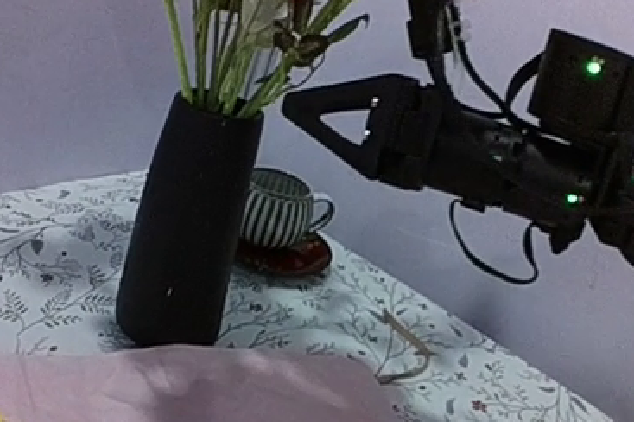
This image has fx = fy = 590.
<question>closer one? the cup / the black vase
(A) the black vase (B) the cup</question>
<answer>A</answer>
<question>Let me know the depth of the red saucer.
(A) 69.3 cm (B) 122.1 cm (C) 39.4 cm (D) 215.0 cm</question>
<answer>A</answer>
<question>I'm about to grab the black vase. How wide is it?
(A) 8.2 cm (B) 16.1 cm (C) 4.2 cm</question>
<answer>A</answer>
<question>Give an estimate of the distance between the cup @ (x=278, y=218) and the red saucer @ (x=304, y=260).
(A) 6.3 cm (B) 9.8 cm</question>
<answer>A</answer>
